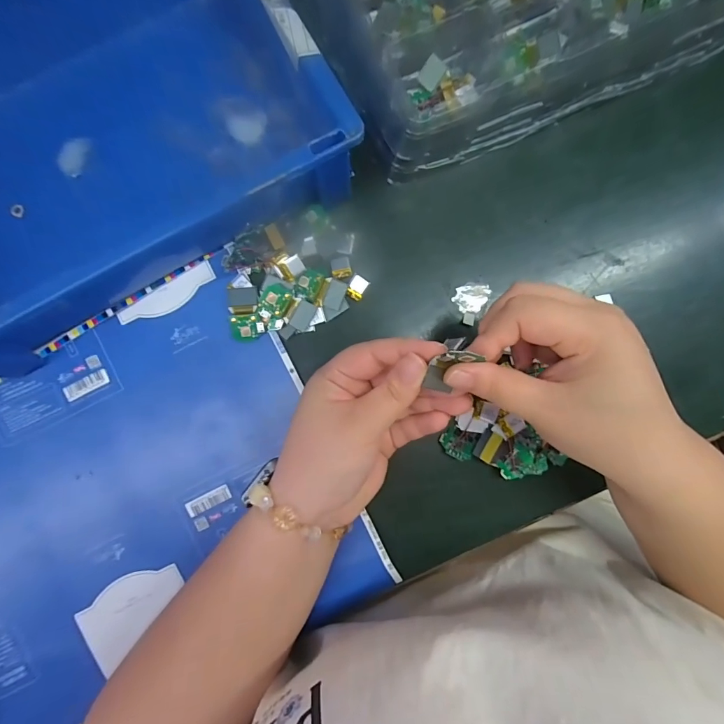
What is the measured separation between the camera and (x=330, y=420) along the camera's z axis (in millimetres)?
225

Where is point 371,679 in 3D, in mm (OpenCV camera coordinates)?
(4, 150, 190)

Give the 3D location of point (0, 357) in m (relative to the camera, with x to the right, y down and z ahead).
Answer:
(-0.242, -0.003, 0.275)

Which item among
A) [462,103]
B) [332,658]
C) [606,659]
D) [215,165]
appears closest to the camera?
[606,659]

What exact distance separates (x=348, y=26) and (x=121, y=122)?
18.0 cm

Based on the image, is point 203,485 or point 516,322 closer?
point 516,322

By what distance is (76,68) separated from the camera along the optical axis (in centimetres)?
31.5

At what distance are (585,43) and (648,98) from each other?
0.097 m

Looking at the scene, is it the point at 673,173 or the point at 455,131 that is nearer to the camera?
the point at 455,131

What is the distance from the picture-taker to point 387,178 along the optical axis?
0.310 meters

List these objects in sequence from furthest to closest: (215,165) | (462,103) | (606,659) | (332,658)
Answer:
(215,165) > (462,103) > (332,658) > (606,659)

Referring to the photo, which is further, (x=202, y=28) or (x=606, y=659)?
(x=202, y=28)

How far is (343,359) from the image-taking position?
0.786 feet

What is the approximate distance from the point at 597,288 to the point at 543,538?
0.195 meters

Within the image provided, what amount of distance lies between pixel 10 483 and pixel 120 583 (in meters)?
0.110

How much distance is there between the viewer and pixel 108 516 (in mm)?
301

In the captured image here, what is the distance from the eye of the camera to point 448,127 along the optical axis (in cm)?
26.3

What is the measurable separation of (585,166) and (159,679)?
0.456 metres

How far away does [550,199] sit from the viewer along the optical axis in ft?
1.043

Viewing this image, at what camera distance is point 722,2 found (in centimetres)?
27.0

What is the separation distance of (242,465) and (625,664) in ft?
0.801

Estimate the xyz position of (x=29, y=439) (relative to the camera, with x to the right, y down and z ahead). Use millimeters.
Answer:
(-241, 56, 297)

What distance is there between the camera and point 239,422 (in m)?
0.298
